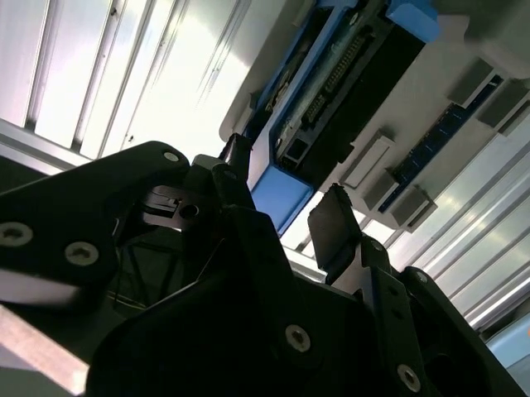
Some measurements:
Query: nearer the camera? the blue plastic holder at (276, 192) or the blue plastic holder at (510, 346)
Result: the blue plastic holder at (276, 192)
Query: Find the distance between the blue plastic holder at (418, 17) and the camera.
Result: 99 mm
